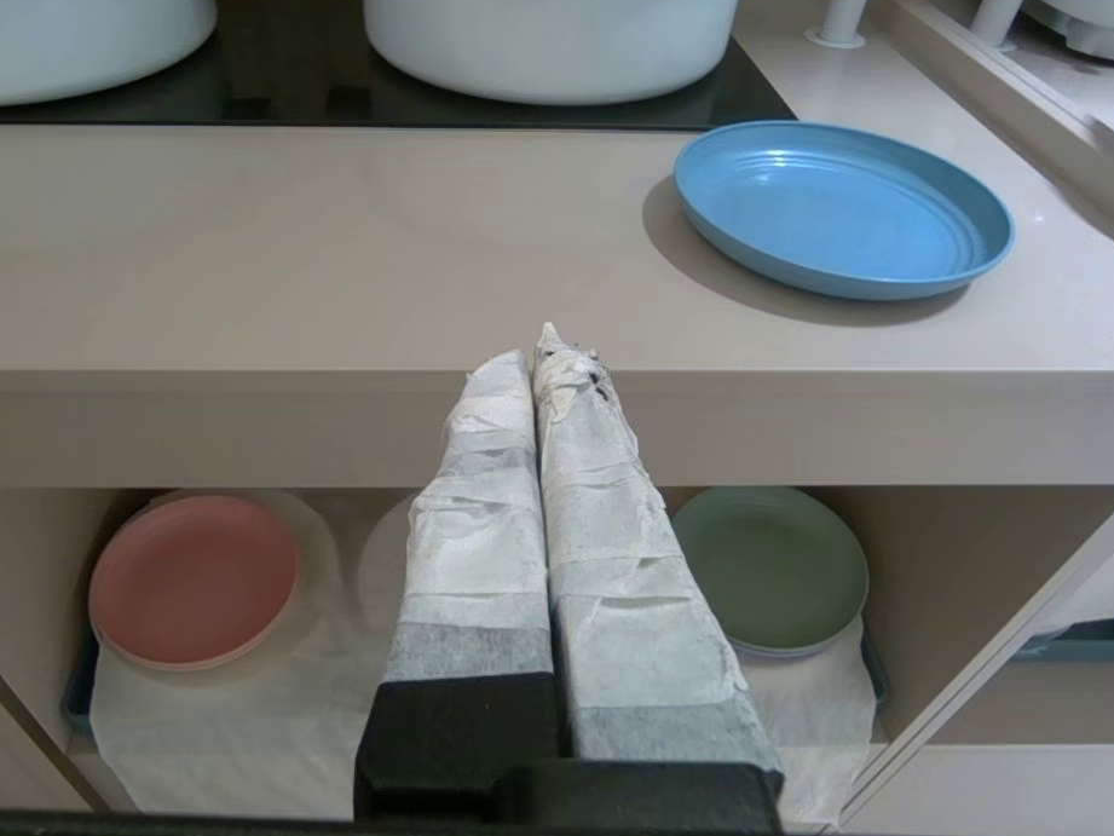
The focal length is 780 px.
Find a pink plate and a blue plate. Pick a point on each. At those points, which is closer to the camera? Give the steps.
Pink plate: pixel (192, 586), depth ≈ 75.0 cm
Blue plate: pixel (821, 201), depth ≈ 49.6 cm
Comparison: 49.6 < 75.0
Answer: blue plate
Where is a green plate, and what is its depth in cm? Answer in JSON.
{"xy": [773, 552], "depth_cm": 77.8}
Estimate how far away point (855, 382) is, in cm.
38.9
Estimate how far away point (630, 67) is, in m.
0.57
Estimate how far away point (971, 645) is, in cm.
63.3
